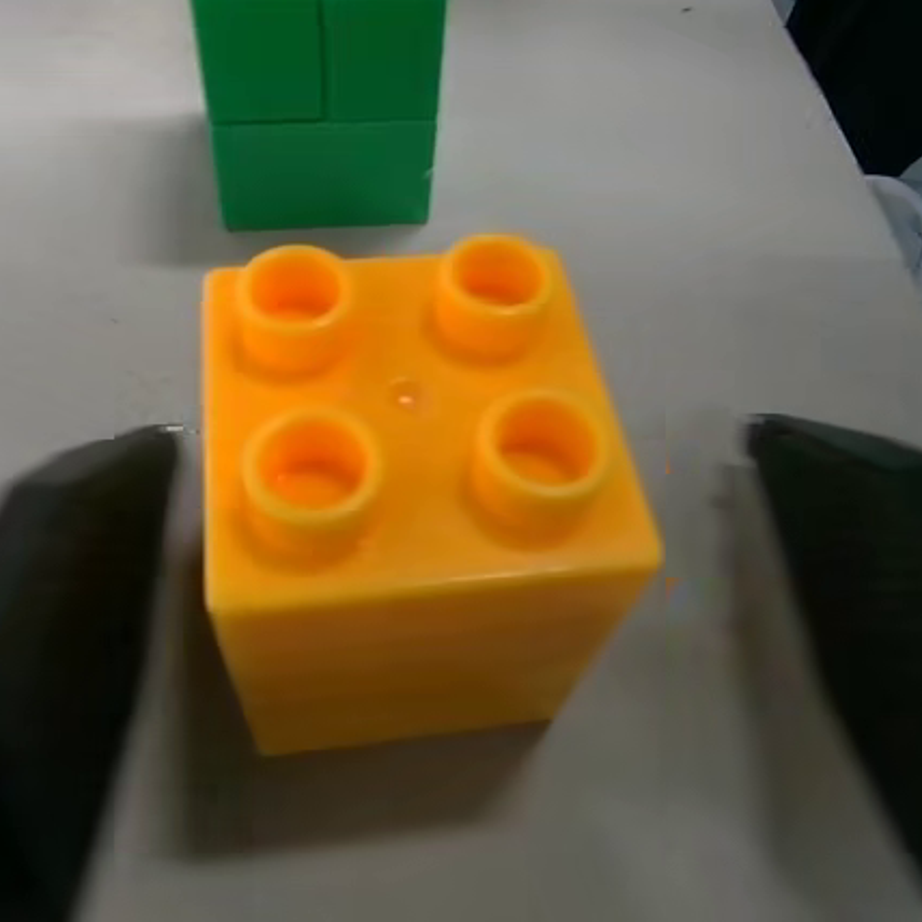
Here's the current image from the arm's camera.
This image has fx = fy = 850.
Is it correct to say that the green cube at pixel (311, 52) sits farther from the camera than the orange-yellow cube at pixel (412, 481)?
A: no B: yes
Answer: B: yes
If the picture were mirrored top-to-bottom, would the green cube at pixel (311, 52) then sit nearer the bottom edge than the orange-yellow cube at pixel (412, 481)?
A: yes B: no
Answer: A: yes
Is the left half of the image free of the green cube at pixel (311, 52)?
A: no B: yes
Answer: A: no
